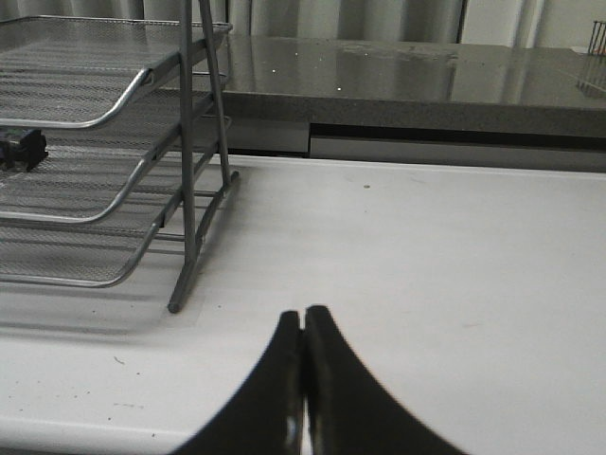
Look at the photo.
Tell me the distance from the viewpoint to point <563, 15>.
about 1109 millimetres
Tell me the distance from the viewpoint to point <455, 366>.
about 347 millimetres
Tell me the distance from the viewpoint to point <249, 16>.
about 1181 millimetres
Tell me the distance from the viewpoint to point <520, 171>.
about 678 millimetres
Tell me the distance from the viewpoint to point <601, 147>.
about 669 millimetres
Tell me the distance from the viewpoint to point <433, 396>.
about 323 millimetres
